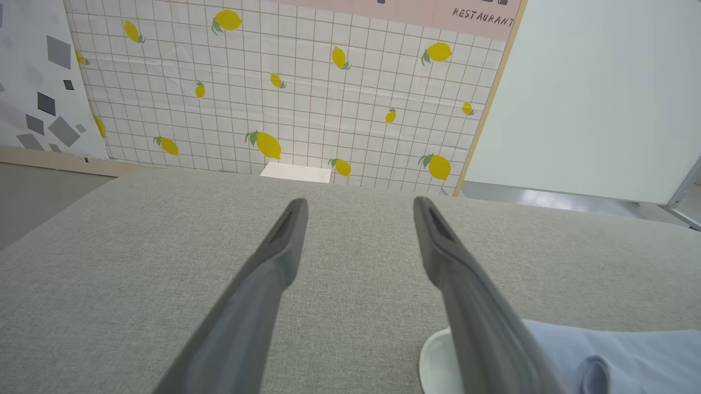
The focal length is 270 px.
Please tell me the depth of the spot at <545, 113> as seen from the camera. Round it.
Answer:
Approximately 98 cm.
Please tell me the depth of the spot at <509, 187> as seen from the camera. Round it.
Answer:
Approximately 116 cm.
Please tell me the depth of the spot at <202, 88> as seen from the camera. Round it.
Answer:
Approximately 79 cm.
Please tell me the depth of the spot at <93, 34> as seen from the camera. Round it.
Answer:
Approximately 71 cm.
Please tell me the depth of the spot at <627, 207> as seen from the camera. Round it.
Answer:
Approximately 120 cm.
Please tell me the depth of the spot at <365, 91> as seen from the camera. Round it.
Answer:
Approximately 80 cm.
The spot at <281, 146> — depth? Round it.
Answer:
Approximately 89 cm.
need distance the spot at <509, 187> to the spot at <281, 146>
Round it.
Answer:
Approximately 98 cm.
